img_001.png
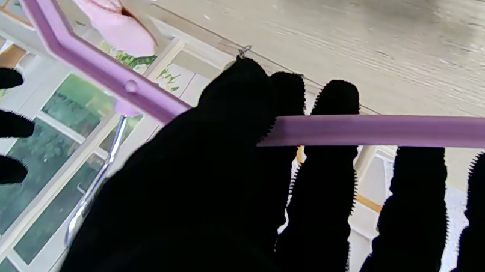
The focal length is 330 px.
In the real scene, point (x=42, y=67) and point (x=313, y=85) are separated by 705 millimetres, point to point.
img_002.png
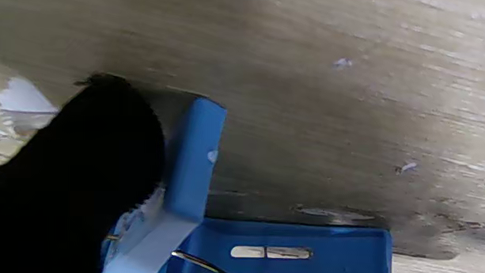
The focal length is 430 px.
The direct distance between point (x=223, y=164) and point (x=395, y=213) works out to 59 millimetres.
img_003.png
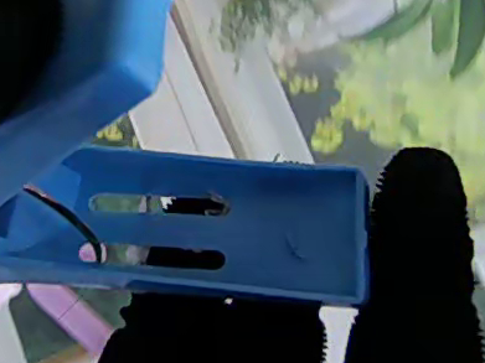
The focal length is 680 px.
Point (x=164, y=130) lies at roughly 598 millimetres from the camera.
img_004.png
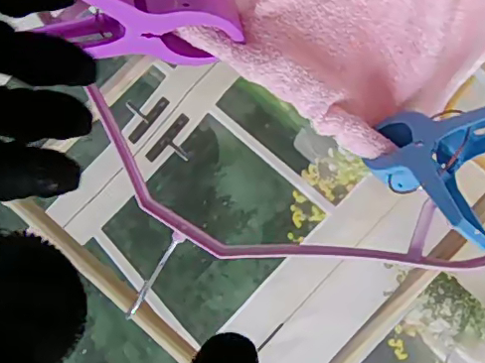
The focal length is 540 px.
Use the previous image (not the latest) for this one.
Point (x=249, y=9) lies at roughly 549 millimetres from the camera.
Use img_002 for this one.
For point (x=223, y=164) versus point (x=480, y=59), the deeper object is point (x=223, y=164).
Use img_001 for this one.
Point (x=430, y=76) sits 194 millimetres from the camera.
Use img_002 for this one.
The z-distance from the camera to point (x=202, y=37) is 83 millimetres.
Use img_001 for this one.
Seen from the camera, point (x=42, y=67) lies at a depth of 767 millimetres.
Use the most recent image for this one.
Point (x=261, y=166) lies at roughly 661 millimetres from the camera.
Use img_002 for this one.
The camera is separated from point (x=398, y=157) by 107 millimetres.
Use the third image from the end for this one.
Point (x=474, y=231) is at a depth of 138 millimetres.
